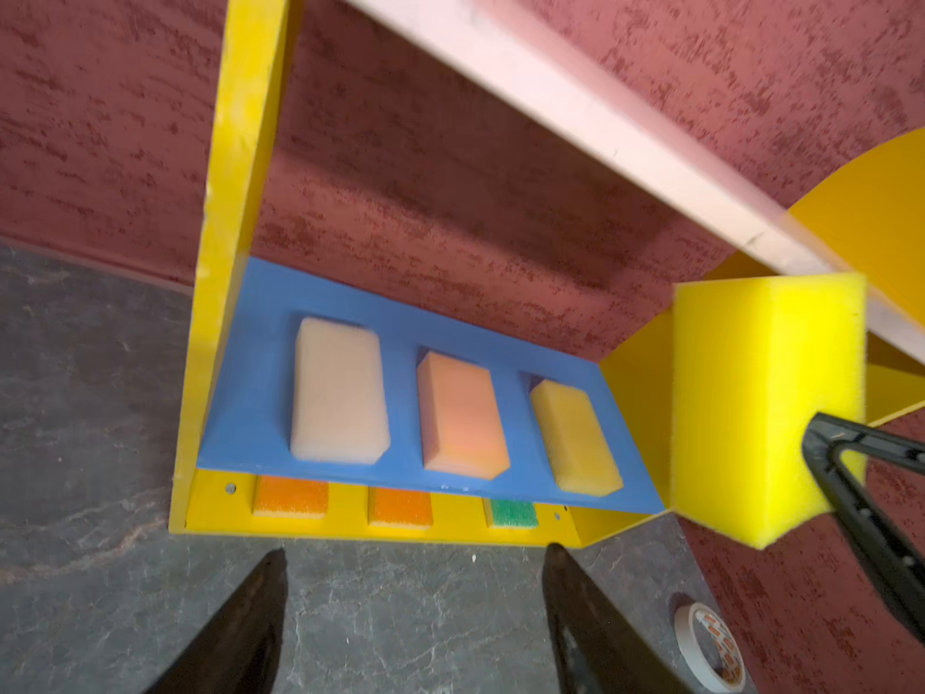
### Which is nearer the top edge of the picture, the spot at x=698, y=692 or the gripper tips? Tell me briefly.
The gripper tips are closer to the top edge than the spot at x=698, y=692.

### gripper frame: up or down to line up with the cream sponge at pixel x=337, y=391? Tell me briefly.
Shift down.

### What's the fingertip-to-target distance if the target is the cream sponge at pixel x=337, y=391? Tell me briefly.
8.7 inches in a straight line.

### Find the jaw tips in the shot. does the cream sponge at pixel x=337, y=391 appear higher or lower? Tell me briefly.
The cream sponge at pixel x=337, y=391 is higher in the shot.

